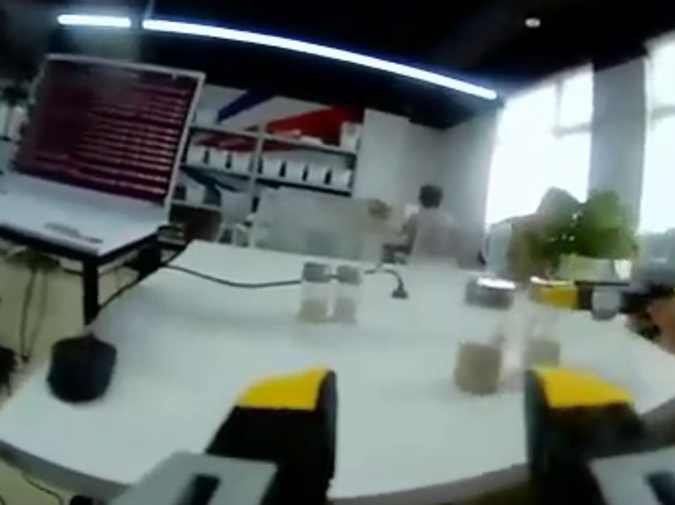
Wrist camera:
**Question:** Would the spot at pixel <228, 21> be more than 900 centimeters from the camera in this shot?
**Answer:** No

